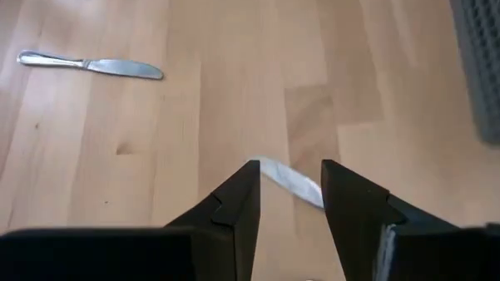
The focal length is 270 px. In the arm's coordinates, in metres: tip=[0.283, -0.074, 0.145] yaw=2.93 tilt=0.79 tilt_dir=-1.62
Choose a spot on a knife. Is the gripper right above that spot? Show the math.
Knife: pixel (117, 67)
Where the gripper would land: (303, 216)
Offset right in the image ≈ -0.216 m
Offset up in the image ≈ 0.177 m
Image right, in the arm's axes = (cos(yaw), sin(yaw)) = (cos(2.93), sin(2.93)) = (-0.978, 0.210)
Image up, in the arm's axes = (-sin(yaw), cos(yaw)) = (-0.210, -0.978)
Move = offset right × image right + offset up × image up = -0.216 × (-0.978, 0.210) + 0.177 × (-0.210, -0.978) = (0.174, -0.218) m
New position = tip + move = (0.283, -0.074) + (0.174, -0.218) = (0.457, -0.292) m
Distance to move = √(0.174² + (-0.218)²) = 0.279 m
Lined up (within 0.02 m)? 0.279 ≥ 0.02, so no
